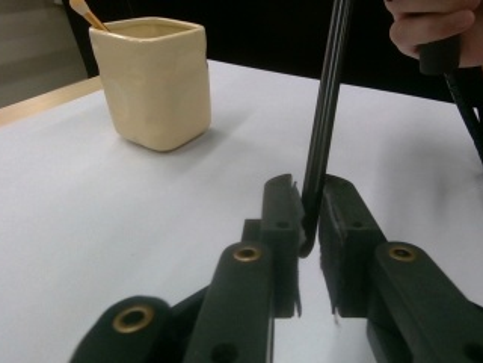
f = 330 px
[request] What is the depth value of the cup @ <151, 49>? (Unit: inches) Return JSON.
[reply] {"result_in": 10.5}
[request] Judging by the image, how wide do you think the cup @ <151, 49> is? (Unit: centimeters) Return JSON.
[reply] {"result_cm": 9.9}
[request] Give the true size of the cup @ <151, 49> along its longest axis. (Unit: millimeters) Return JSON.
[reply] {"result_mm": 138}
